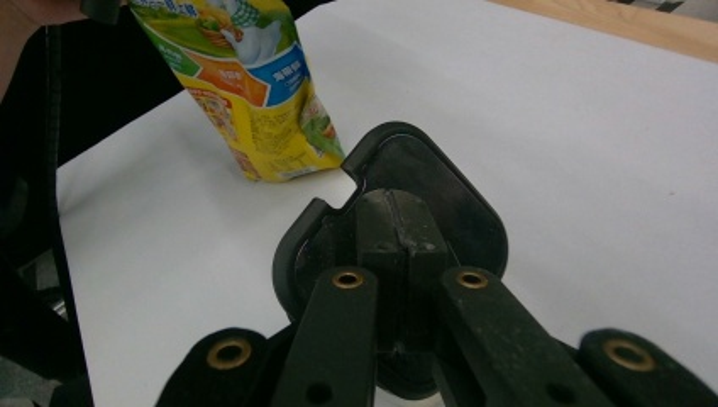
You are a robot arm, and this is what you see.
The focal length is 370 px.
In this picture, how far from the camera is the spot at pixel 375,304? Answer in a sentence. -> The spot at pixel 375,304 is at a depth of 6.5 cm.
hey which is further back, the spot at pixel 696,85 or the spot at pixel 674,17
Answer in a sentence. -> Between the spot at pixel 674,17 and the spot at pixel 696,85, the one that lies farther from the camera is the spot at pixel 674,17.
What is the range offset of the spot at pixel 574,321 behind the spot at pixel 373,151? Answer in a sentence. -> The offset in depth of the spot at pixel 574,321 relative to the spot at pixel 373,151 is 6.9 cm.
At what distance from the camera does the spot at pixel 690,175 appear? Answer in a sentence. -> In camera coordinates, the spot at pixel 690,175 has a depth of 23.4 cm.
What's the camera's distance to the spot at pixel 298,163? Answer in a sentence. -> The spot at pixel 298,163 sits 28.4 cm from the camera.
